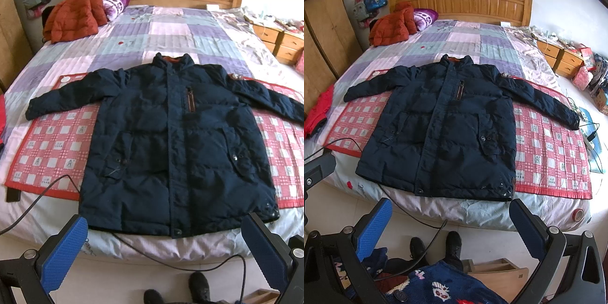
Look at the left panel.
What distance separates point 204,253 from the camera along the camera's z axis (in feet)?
1.136

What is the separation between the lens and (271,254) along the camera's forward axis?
1.89 inches

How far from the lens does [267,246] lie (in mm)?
53

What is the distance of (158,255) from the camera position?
0.349 m
